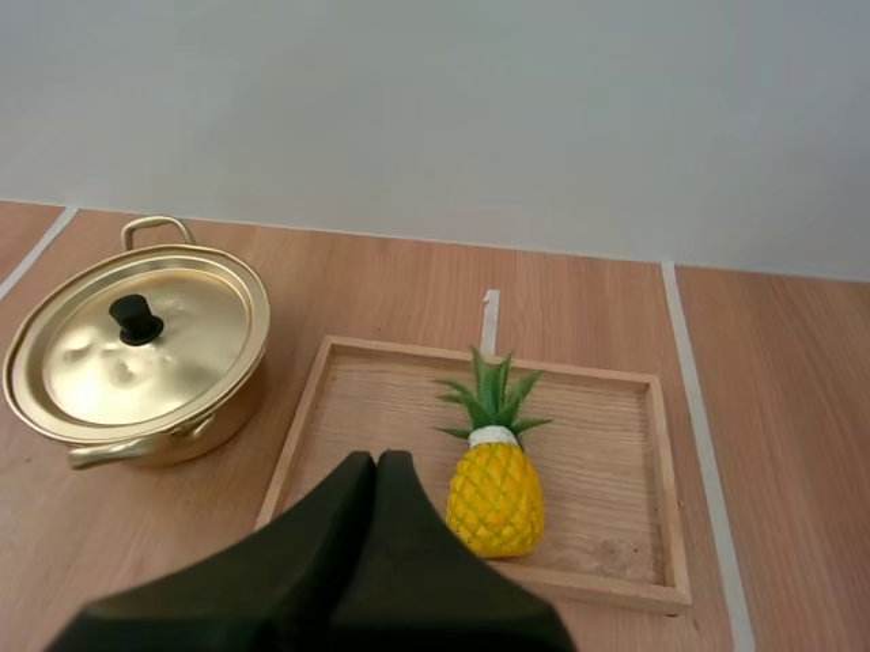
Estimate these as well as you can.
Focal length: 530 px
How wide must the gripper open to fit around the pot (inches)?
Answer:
7.1 inches
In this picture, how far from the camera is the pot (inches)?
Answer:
14.2 inches
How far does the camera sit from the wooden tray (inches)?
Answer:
13.8 inches
